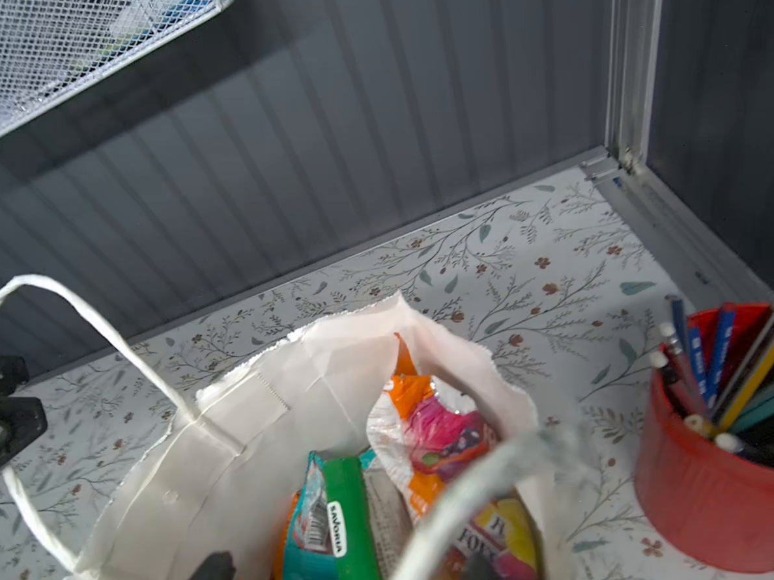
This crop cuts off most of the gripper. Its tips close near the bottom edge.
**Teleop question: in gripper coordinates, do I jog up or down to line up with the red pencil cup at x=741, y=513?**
For pointing at the red pencil cup at x=741, y=513, the required vertical shift in the end effector's frame is down.

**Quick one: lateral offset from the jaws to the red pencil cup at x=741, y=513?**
22.2 cm to the right to line up with the red pencil cup at x=741, y=513.

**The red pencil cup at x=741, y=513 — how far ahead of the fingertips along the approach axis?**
Roughly 10.9 cm ahead of the tips.

